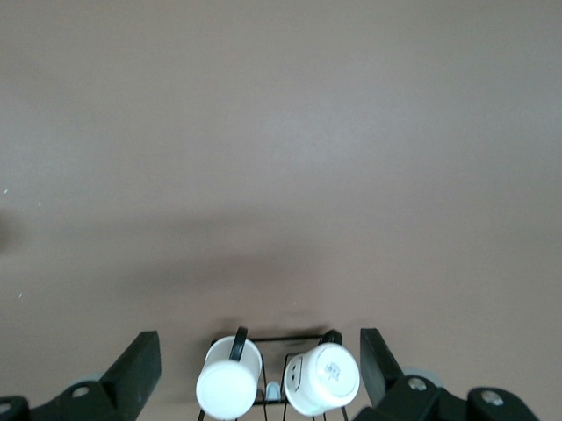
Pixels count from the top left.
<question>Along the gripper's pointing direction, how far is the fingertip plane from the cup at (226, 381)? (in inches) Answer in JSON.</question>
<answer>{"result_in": 11.8}</answer>
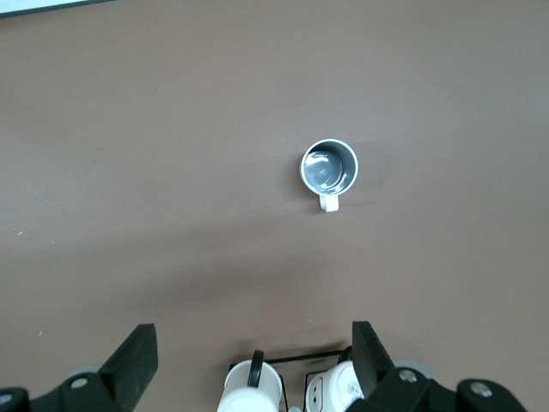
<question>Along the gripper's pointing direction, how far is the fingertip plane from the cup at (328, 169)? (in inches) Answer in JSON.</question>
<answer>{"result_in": 16.3}</answer>
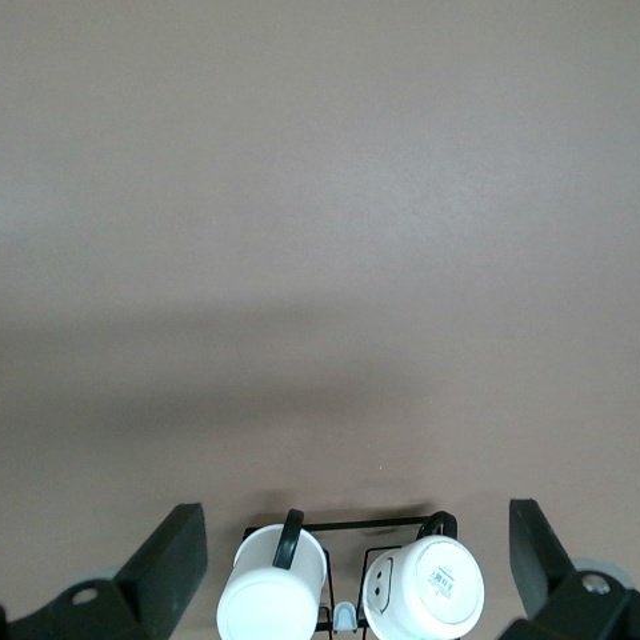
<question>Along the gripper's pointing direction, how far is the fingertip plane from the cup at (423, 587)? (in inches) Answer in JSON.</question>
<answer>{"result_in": 10.8}</answer>
